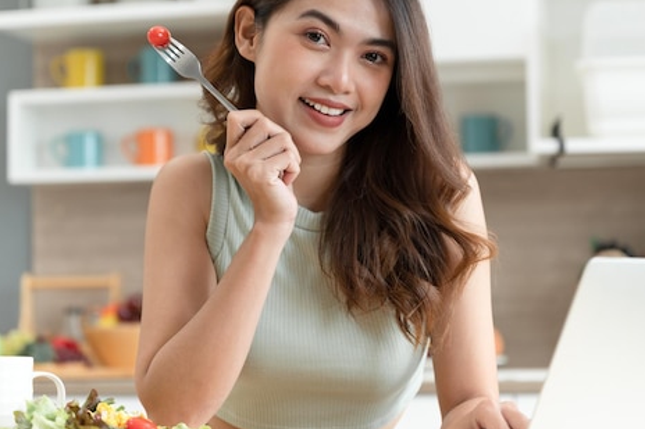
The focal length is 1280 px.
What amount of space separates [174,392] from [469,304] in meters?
0.38

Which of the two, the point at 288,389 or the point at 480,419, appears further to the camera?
the point at 288,389

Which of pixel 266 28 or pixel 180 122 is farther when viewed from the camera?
pixel 180 122

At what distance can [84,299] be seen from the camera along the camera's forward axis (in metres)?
3.53

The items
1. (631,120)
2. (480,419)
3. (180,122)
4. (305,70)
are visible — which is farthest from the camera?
(180,122)

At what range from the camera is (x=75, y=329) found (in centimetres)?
343

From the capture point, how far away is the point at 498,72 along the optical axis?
3.16 m

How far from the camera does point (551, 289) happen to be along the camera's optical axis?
3.26 m

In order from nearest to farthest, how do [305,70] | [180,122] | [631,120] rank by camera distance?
[305,70], [631,120], [180,122]

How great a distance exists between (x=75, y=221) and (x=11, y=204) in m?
0.20

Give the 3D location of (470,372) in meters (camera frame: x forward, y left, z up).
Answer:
(1.53, -0.18, -0.19)

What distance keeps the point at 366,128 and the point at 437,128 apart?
11cm

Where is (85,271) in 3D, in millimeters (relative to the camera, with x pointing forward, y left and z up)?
(3531, 654, -157)

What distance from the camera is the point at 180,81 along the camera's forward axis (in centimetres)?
339

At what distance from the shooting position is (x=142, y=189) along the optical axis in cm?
350

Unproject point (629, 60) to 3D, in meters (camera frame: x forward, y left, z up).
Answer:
(2.85, -0.68, 0.34)

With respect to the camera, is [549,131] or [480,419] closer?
[480,419]

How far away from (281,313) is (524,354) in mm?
1812

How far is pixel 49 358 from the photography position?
3.05 metres

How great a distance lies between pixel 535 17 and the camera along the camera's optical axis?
301 centimetres

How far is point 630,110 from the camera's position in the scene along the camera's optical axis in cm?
289

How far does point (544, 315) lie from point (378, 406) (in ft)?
5.80

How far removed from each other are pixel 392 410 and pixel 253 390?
175mm
